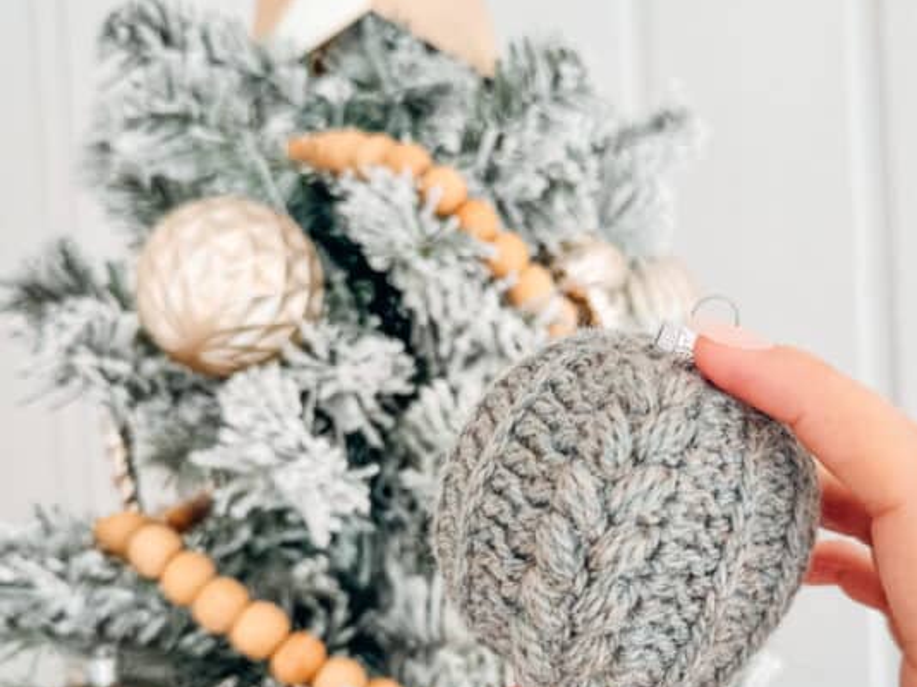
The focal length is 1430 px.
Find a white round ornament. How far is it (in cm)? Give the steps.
Pixel: (227, 284)
Edge pixels: (136, 306), (318, 258)
Size in the image = √((318 − 136)² + (306 − 258)²) = 188 px
Real size ≈ 8.0 cm
Distance from the camera = focal length × real size ÷ size in the image = 1430 × 8.0 ÷ 188 = 60.9 cm
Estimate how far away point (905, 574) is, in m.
0.47
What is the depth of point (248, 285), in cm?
60.3
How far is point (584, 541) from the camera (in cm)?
46.2
